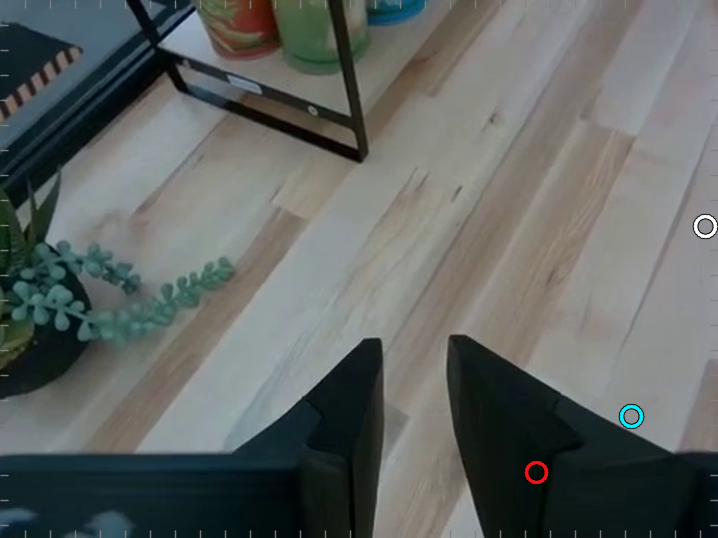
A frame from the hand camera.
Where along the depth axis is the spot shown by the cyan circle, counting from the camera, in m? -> 0.263 m
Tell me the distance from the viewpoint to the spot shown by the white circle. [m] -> 0.312 m
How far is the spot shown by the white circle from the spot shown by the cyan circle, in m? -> 0.143 m
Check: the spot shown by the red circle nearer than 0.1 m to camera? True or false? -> true
